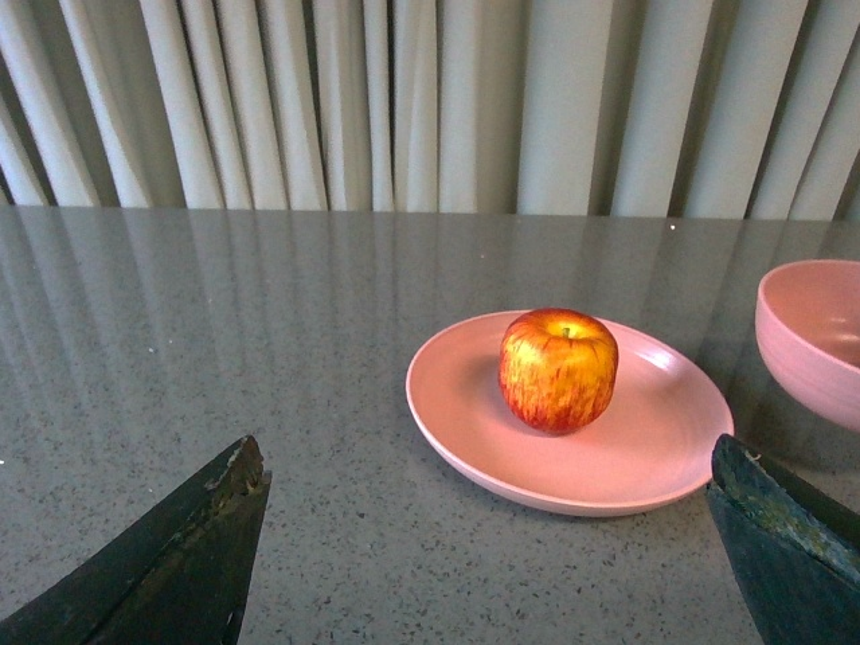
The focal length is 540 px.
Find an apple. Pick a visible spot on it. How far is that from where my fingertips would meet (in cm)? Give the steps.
Where the fingertips would meet: at (476, 443), depth ≈ 10.2 cm
Apple: at (558, 370), depth ≈ 29.2 cm
Forward = object depth - fingertip depth = 29.2 - 10.2 = 19.0 cm
Right of the fingertips ≈ 6.1 cm
Down from the fingertips ≈ 0.0 cm
Total distance = sqrt(forward^2 + right^2 + down^2) = sqrt(19.0^2 + 6.1^2 + 0.0^2) = 20.0 cm
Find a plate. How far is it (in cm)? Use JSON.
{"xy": [633, 449], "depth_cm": 31.7}
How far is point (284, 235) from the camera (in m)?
0.64
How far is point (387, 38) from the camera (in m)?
0.61
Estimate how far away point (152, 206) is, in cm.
72.8
